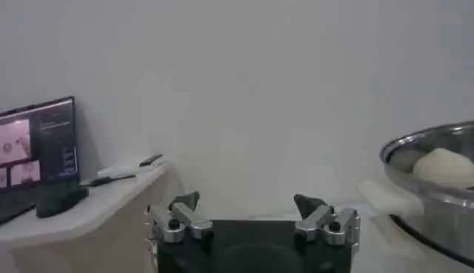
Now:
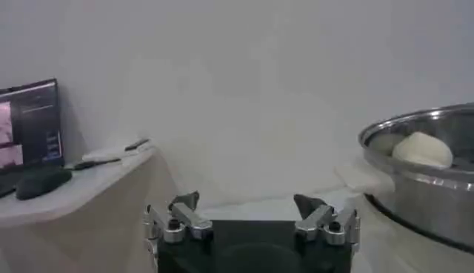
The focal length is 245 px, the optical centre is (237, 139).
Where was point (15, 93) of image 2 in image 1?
[33, 110]
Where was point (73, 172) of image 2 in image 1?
[90, 188]
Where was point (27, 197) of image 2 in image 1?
[46, 215]
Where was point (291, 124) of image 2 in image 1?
[305, 138]
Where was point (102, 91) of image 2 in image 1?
[117, 108]
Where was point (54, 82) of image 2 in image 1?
[71, 100]
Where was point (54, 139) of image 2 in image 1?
[70, 155]
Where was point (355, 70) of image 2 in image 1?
[369, 83]
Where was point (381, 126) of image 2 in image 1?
[401, 142]
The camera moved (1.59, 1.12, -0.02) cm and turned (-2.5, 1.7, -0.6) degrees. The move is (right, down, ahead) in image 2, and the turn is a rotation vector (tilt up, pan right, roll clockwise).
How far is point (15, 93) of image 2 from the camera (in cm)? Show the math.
Same point in image 1: (33, 110)
Lens distortion: small
Corrected for the turn = (33, 110) rotated by (2.5, -1.7, 0.6) degrees = (19, 96)
Shift in x = 19 - 15 = 4 px, too small to triangulate
Depth by eye: about 70.8 cm
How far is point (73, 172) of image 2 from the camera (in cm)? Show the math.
Same point in image 1: (90, 188)
Lens distortion: small
Corrected for the turn = (90, 188) rotated by (2.5, -1.7, 0.6) degrees = (81, 176)
Shift in x = 81 - 73 = 8 px, too small to triangulate
Depth by eye: about 59.5 cm
